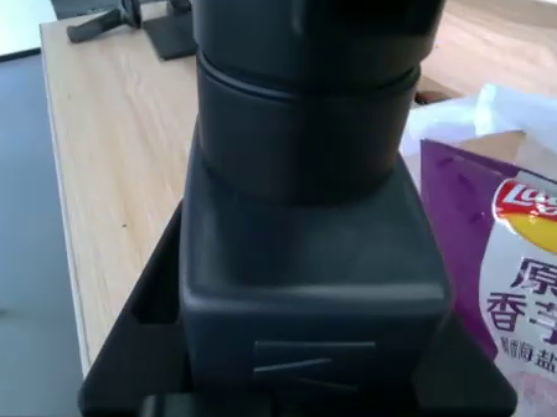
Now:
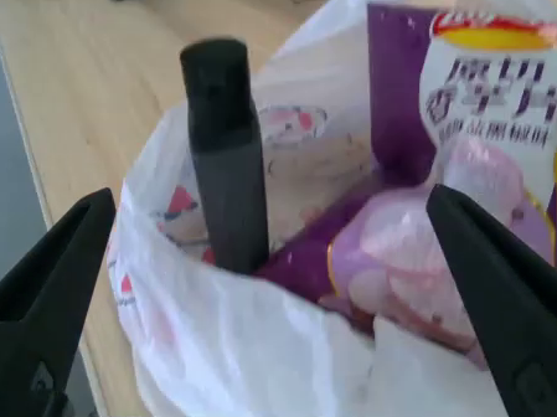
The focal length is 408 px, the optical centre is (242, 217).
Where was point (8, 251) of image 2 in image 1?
[34, 270]
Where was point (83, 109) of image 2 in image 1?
[121, 180]
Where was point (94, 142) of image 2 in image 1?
[129, 219]
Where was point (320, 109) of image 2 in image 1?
hidden
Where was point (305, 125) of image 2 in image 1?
hidden
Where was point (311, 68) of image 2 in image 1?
hidden
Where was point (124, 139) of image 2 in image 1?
[158, 220]
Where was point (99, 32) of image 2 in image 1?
[144, 91]
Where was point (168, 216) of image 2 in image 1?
hidden
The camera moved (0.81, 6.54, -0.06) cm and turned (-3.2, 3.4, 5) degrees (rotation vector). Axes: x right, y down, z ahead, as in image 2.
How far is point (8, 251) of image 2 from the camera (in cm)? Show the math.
Match in image 1: (34, 270)
Lens distortion: small
With the camera's turn undone = (34, 270) rotated by (3.2, -3.4, -5) degrees = (9, 268)
Disparity in y = 268 - 251 = 17 px
Pixels from centre = 268 - 217 = 51 px
Depth = (focal length × move down - pixels from centre × move ahead) / disparity = (408 × 6.54 - 51 × (-0.06)) / 17 = (2668.32 - (-3.06)) / 17 = 2671.38 / 17 = 157.1 cm
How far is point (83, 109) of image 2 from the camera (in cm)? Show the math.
Match in image 1: (121, 180)
Lens distortion: small
With the camera's turn undone = (121, 180) rotated by (3.2, -3.4, -5) degrees = (89, 168)
Disparity in y = 168 - 109 = 59 px
Pixels from centre = 168 - 217 = -49 px
Depth = (focal length × move down - pixels from centre × move ahead) / disparity = (408 × 6.54 - (-49) × (-0.06)) / 59 = (2668.32 - 2.94) / 59 = 2665.38 / 59 = 45.2 cm
